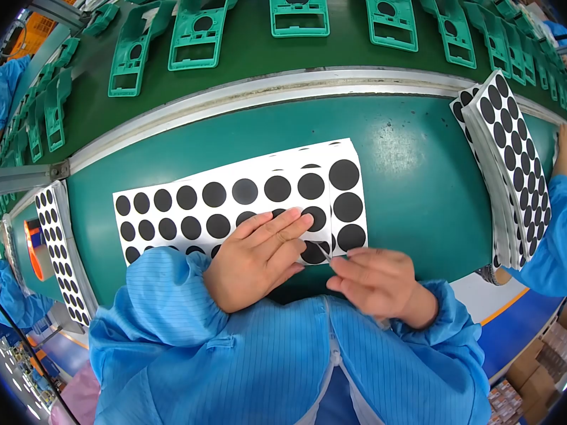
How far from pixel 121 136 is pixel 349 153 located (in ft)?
1.095

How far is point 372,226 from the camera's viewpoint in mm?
253

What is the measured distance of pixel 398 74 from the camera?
228 mm

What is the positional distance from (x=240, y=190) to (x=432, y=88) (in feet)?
1.020

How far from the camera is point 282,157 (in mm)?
245

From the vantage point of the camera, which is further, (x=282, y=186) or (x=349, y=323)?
(x=282, y=186)

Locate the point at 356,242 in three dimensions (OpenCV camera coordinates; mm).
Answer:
(88, 37, 250)

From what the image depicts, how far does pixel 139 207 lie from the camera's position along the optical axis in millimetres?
251

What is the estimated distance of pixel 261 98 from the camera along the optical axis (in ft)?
0.785

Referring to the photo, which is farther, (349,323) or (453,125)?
(453,125)

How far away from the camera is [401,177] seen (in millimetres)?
247

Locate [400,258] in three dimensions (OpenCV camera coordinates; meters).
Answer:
(0.111, 0.044, 0.182)

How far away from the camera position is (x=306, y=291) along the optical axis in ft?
0.804

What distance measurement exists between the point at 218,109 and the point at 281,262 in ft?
0.653

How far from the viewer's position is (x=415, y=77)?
0.742 ft

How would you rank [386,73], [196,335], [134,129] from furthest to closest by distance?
[134,129] → [386,73] → [196,335]

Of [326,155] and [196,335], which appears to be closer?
[196,335]

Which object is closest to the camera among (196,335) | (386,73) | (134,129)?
(196,335)

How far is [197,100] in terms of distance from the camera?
0.794ft

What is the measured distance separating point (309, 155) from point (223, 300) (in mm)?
184

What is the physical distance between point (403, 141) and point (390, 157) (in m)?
0.032

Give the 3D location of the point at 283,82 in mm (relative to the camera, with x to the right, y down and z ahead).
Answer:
(-1, -162, 237)

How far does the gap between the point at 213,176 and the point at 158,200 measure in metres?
0.084
